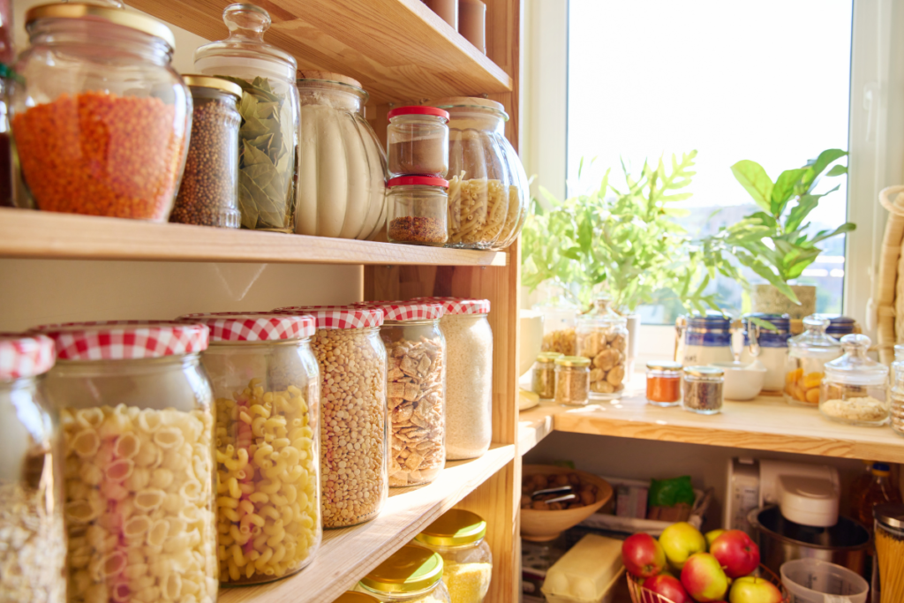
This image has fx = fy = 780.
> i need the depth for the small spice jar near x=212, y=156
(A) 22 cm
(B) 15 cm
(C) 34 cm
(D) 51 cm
D
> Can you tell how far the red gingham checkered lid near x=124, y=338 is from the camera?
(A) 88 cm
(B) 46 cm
B
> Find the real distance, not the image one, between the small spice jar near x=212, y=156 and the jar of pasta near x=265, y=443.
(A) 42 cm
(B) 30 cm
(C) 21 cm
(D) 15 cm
C
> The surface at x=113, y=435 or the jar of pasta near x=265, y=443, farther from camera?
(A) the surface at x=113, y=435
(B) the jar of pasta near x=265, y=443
B
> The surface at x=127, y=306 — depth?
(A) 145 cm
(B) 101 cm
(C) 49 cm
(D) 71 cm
D
